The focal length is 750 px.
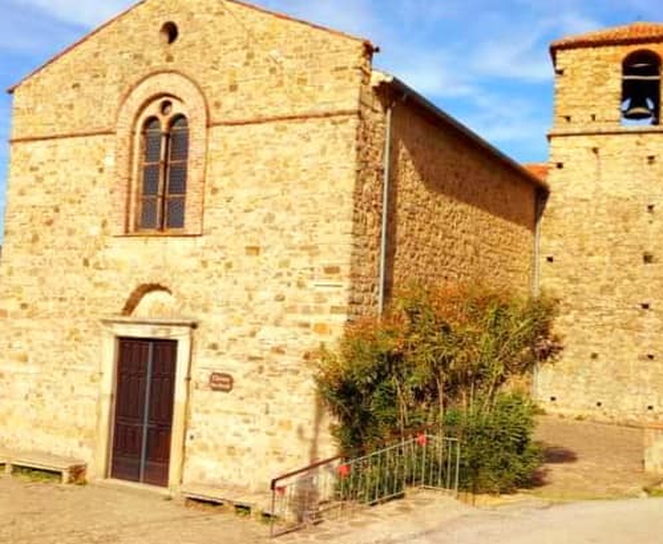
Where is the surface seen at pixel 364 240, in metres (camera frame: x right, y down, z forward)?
(0.45, -0.43, 10.30)

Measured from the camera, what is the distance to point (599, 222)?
17.7 m

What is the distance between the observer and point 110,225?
12.1 meters

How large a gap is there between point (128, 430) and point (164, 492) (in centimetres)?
122

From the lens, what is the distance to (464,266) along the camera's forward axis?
13698 mm

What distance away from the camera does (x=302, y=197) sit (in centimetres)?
1043

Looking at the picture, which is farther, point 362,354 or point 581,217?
point 581,217

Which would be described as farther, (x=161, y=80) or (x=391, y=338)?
(x=161, y=80)

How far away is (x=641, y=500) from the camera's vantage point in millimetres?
9212

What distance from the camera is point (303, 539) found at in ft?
24.0

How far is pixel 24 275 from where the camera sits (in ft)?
42.2

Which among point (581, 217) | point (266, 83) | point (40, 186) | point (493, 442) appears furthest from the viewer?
point (581, 217)

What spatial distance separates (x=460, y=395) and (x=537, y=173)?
1064 cm

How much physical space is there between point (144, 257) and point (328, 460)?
15.1 ft

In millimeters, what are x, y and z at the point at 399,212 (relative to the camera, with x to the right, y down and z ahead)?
(1012, -892, 11261)

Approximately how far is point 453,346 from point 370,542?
10.8 feet

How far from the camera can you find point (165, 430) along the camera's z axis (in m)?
11.4

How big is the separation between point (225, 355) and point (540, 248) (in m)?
10.1

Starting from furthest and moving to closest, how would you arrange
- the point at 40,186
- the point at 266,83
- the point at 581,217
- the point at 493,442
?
the point at 581,217 > the point at 40,186 > the point at 266,83 > the point at 493,442

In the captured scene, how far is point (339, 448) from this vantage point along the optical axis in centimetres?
973

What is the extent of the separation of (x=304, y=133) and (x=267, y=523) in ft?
17.0

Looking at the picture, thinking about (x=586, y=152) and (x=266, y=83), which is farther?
(x=586, y=152)

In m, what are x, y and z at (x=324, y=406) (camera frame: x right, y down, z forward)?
(-0.09, 1.76, 9.92)
